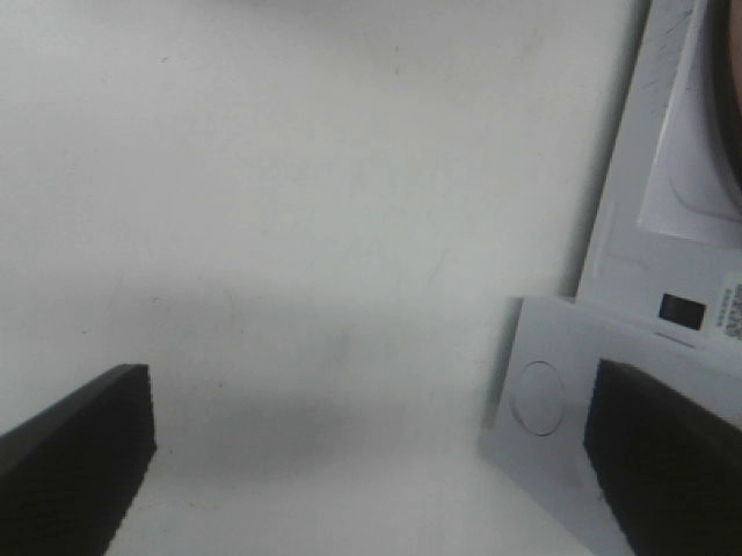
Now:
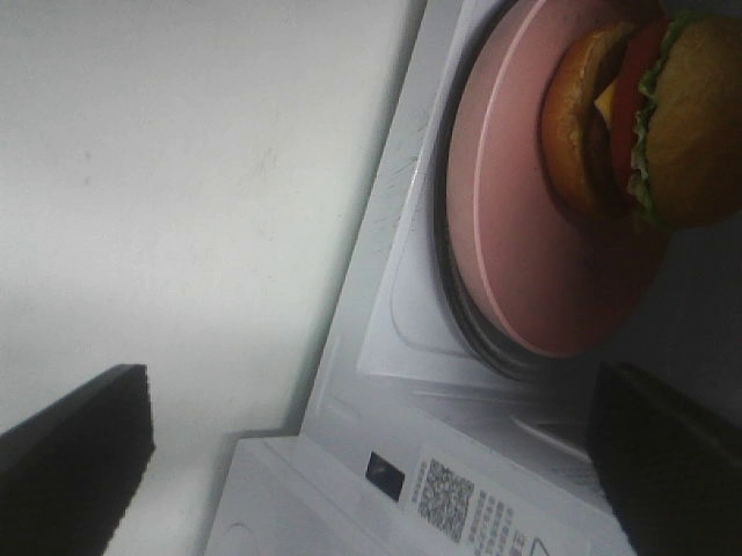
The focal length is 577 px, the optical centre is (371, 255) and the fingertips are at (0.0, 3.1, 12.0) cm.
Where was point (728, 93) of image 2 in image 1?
out of view
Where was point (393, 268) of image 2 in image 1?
[670, 127]
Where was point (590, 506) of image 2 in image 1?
out of view
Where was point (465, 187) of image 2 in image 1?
out of view
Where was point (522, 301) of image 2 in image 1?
out of view
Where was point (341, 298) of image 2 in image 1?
[609, 170]
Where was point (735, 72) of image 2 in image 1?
out of view
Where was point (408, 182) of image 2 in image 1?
[682, 38]
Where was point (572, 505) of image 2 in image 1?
out of view
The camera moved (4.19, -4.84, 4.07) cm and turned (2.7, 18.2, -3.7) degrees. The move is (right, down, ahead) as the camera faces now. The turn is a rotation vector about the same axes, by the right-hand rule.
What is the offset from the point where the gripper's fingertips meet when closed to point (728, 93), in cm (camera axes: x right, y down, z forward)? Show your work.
Same point in image 1: out of view, so can't triangulate
Estimated depth ≈ 25.1 cm
Right of the camera = (x − centre x) × depth / focal length = (728 − 371) × 25.1 / 577 = 15.5 cm
Down from the camera = (y − centre y) × depth / focal length = (93 − 255) × 25.1 / 577 = -7.0 cm
From the fingertips = (right, down, depth) − fingertips = (15.5, -7.0, 25.1) − (0.0, 3.1, 12.0) = (15.5, -10.1, 13.1) cm
Is that point where the fingertips would close? no
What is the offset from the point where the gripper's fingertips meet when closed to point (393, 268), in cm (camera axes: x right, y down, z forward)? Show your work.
Same point in image 1: (670, 127)
Lens distortion: small
Corrected for the turn = (670, 127) rotated by (-2.7, -18.2, 3.7) degrees = (469, 179)
Shift in y = 179 − 268 = -89 px
Pixels from centre = 179 − 255 = -76 px
Depth = (focal length × move down − pixels from centre × move ahead) / shift = (577 × (-4.84) − (-76) × 4.07) / (-89) = (-2792.68 − (-309.32)) / (-89) = -2483.36 / (-89) = 27.9 cm
Right of the camera = (x − centre x) × depth / focal length = (393 − 371) × 27.9 / 577 = 1.1 cm
Down from the camera = (y − centre y) × depth / focal length = (268 − 255) × 27.9 / 577 = 0.6 cm
From the fingertips = (right, down, depth) − fingertips = (1.1, 0.6, 27.9) − (0.0, 3.1, 12.0) = (1.1, -2.5, 15.9) cm
Is that point where the fingertips would close? no
